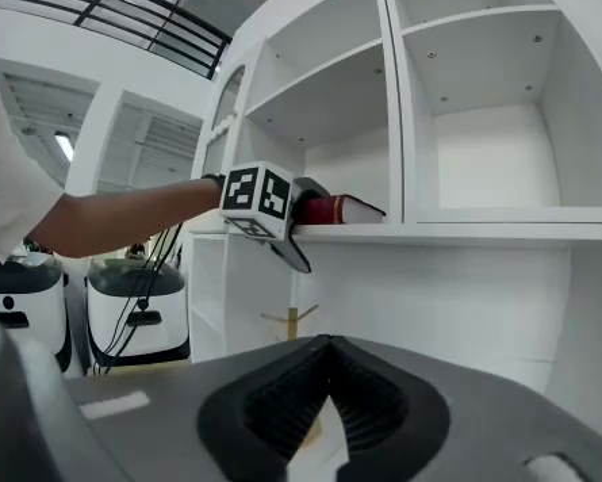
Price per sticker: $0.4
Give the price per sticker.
$0.4

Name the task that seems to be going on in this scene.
Placing or picking up a book on a shelf.

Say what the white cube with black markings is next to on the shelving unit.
The white cube with black markings is next to a red book.

What's the camera depth reading for the shelf board @ (479, 229)?
Depth: 0.149 m.

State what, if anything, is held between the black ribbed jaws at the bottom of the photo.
The black ribbed jaws at the bottom aren't holding anything.

